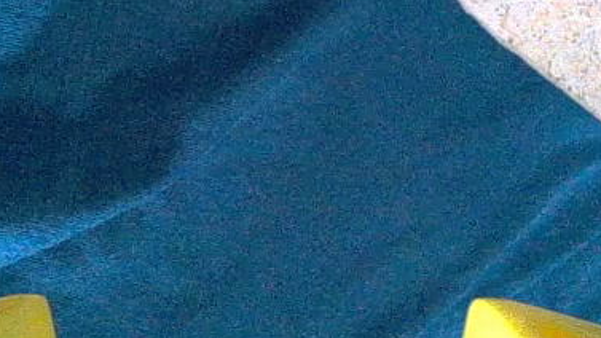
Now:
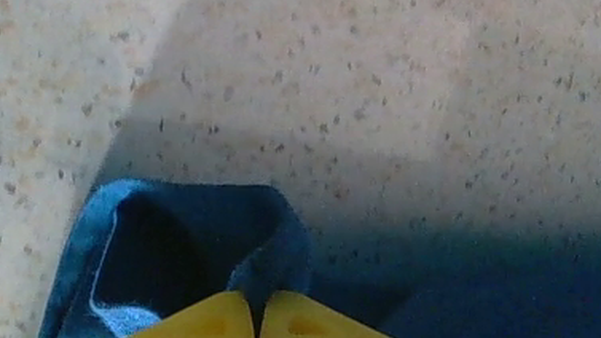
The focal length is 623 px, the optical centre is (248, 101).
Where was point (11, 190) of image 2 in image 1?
out of view
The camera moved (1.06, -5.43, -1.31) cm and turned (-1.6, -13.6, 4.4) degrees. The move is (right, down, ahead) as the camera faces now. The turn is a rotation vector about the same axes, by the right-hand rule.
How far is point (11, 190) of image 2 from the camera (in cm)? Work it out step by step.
Match in image 1: out of view, so can't triangulate
Estimated depth ≈ 15.3 cm
